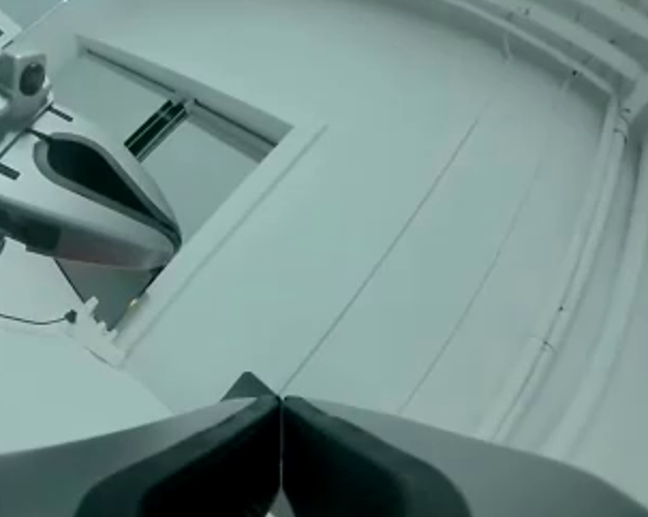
**Question:** I need to know which of the spot at pixel (43, 332) and the spot at pixel (439, 180) is farther from the camera.
**Answer:** the spot at pixel (439, 180)

**Question:** I need the actual distance from the spot at pixel (304, 394) to the spot at pixel (422, 45), not the on-screen one. A rough figure will do.
**Answer:** 159 centimeters

**Question:** Let me know the depth of the spot at pixel (50, 56). A rough figure will do.
**Answer:** 164 centimeters

**Question:** Identify whichever of the spot at pixel (208, 353) and the spot at pixel (422, 45) lies farther from the camera.
**Answer:** the spot at pixel (422, 45)

**Question:** Is the spot at pixel (58, 186) nearer than 6.2 centimeters to the camera or not? Yes or no?
**Answer:** no

**Question:** How far does the camera sit from the spot at pixel (304, 394)? A rough figure will do.
**Answer:** 94 centimeters

